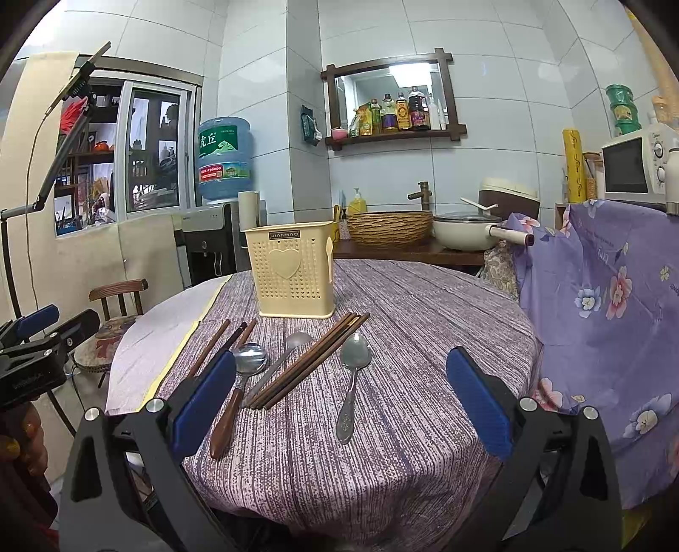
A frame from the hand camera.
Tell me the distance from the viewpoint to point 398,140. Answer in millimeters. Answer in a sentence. Point 398,140 lies at roughly 1238 millimeters from the camera.
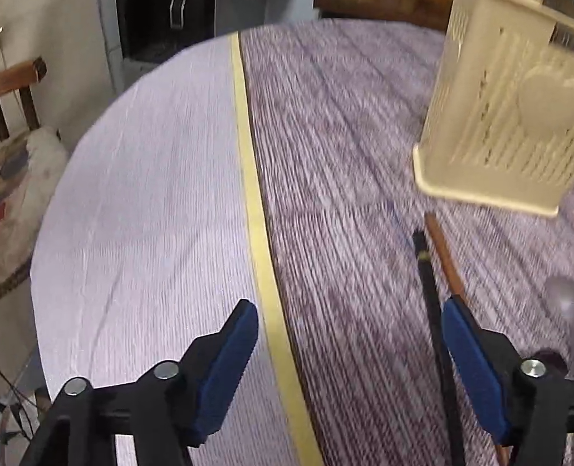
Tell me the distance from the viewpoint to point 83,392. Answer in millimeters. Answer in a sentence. Point 83,392 lies at roughly 69 millimeters from the camera.
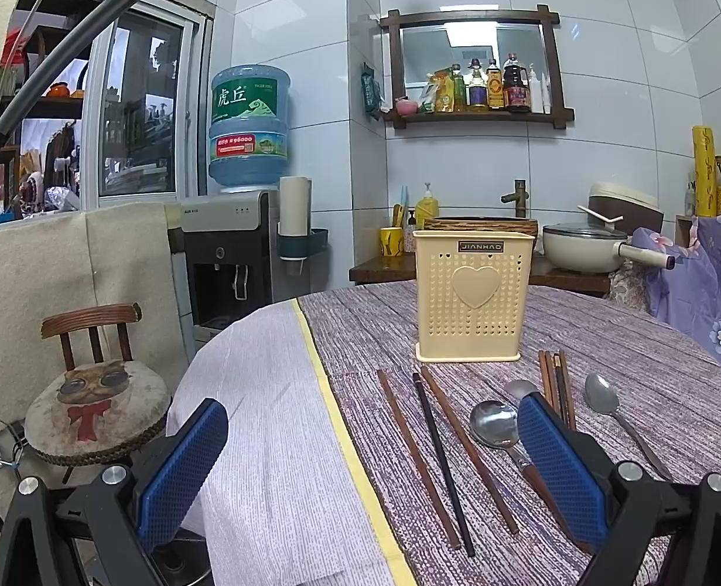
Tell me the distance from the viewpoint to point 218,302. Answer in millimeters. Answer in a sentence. Point 218,302 lies at roughly 1074 millimeters from the camera.
